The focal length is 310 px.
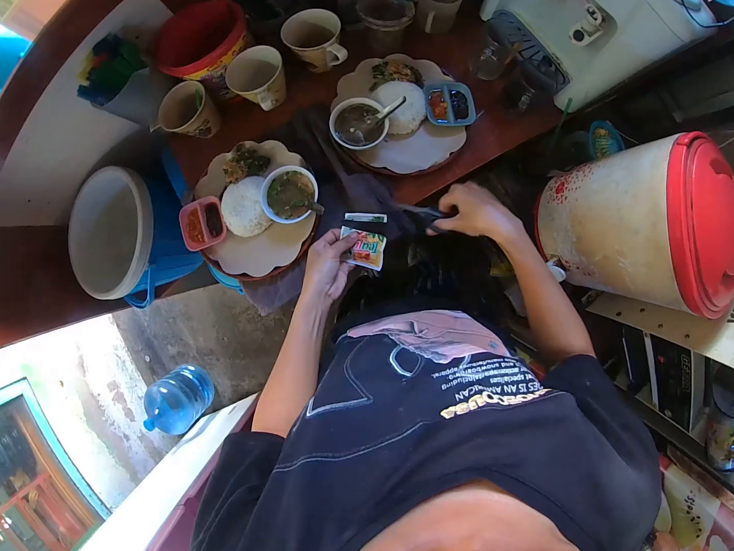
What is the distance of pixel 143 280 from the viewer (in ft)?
1.862

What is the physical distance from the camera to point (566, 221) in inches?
17.31

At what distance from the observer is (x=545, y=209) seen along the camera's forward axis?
51.1 centimetres

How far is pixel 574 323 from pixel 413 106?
40.9 centimetres

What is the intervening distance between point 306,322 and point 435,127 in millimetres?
389

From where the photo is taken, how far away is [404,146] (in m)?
0.499

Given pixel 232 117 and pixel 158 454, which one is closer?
pixel 232 117

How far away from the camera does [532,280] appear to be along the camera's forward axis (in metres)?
0.350

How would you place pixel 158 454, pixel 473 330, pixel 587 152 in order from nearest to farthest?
1. pixel 473 330
2. pixel 587 152
3. pixel 158 454

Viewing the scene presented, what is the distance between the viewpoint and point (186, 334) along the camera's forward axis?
1.454 m

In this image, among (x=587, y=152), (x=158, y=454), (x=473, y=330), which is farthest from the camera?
(x=158, y=454)

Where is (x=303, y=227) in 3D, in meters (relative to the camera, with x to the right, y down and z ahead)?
(-0.106, -0.080, 0.510)

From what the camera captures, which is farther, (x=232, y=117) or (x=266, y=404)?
(x=232, y=117)

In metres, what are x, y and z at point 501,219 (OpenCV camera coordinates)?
(0.171, -0.072, 0.367)

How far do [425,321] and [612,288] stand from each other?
0.334m

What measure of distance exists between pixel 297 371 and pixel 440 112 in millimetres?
476

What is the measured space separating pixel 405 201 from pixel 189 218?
0.383 m

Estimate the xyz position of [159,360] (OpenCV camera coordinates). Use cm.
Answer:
(-116.9, 46.9, 142.7)

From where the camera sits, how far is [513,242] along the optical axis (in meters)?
0.360

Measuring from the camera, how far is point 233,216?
18.87 inches

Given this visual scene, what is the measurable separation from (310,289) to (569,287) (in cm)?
59.2

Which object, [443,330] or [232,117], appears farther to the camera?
[232,117]

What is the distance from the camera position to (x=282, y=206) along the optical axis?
1.567 feet
